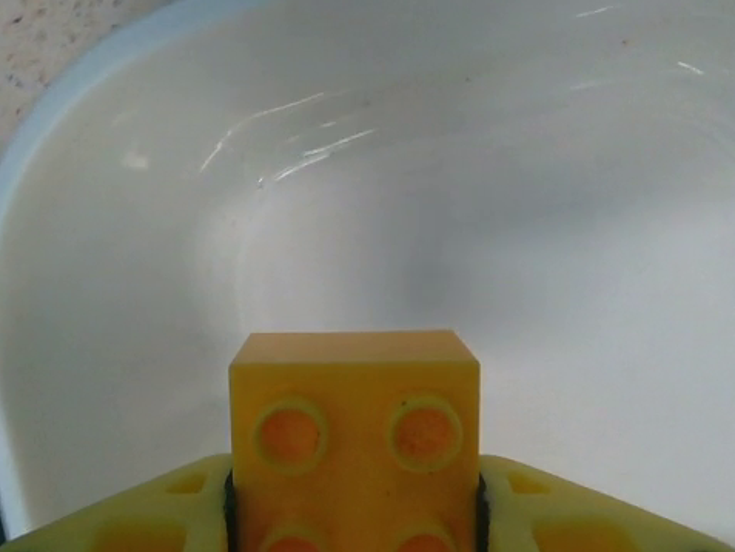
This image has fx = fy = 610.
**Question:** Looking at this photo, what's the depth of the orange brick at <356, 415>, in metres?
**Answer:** It's about 0.076 metres away.

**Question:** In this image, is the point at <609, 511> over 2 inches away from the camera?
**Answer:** Yep

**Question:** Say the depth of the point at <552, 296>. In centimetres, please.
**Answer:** I'd estimate 13.5 centimetres.

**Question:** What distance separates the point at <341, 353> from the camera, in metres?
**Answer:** I'd estimate 0.081 metres.

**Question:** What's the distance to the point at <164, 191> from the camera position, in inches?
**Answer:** The depth is 4.8 inches.

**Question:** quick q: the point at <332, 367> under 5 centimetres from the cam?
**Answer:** Nope

